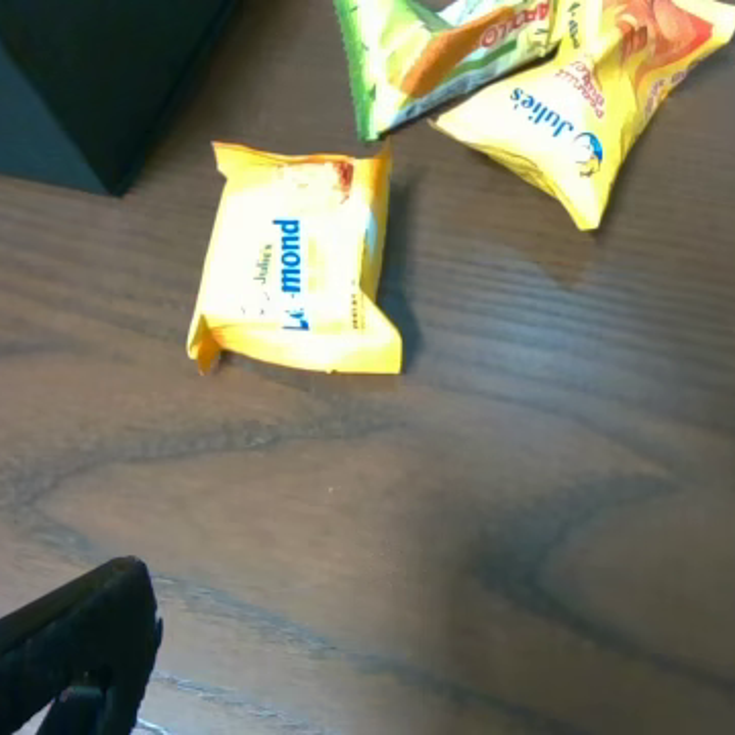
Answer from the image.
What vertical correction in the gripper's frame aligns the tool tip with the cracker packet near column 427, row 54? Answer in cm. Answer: It's 7.4 centimetres up in the gripper's frame.
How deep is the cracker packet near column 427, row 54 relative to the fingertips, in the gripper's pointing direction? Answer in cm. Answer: 17.9 centimetres from the fingertips.
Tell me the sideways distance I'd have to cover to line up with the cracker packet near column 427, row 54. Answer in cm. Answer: About 1.4 centimetres left, I think.
